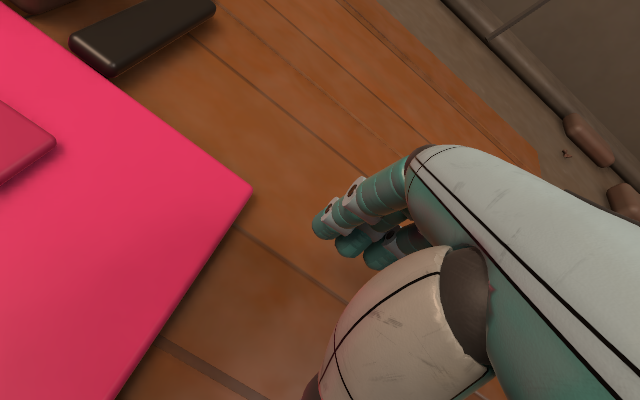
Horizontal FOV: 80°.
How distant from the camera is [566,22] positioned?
46.18 inches

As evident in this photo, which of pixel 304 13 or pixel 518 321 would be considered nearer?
pixel 518 321

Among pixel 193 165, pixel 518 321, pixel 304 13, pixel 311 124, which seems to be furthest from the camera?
pixel 304 13

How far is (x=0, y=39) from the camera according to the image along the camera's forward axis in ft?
0.75

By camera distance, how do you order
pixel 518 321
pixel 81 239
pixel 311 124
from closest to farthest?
pixel 518 321, pixel 81 239, pixel 311 124

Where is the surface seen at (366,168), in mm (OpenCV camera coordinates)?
(48, -32, 392)

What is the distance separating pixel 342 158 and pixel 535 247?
0.31 meters

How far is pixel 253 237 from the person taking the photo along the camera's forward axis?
27.4 centimetres

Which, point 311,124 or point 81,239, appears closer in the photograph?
point 81,239

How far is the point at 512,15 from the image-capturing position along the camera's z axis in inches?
47.38

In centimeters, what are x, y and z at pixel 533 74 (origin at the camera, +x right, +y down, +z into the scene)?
(62.1, -36.5, 111.3)

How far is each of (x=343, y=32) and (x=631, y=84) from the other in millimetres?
1213

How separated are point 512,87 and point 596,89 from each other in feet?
1.46

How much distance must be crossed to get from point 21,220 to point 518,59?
1231 millimetres

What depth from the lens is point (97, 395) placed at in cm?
17.2

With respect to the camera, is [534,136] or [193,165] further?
[534,136]

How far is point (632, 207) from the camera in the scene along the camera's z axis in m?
0.95

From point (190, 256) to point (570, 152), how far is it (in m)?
1.15

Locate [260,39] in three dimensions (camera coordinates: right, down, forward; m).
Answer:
(-0.062, -0.166, 0.396)

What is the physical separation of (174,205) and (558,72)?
4.668 feet

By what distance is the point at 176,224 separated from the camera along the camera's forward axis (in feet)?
0.77

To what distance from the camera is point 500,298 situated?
0.241ft

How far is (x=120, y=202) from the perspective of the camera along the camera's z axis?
221mm
